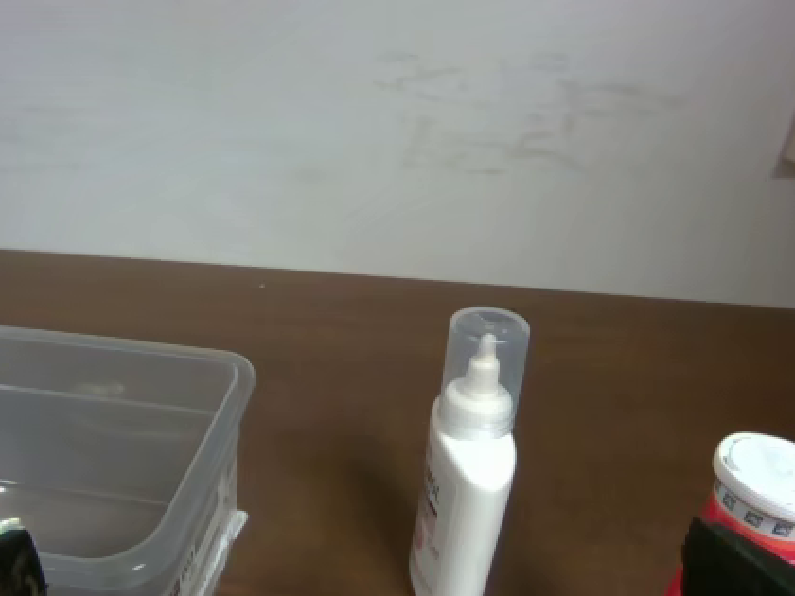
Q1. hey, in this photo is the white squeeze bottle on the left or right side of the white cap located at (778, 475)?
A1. left

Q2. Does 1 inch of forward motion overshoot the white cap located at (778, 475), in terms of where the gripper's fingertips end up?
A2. No

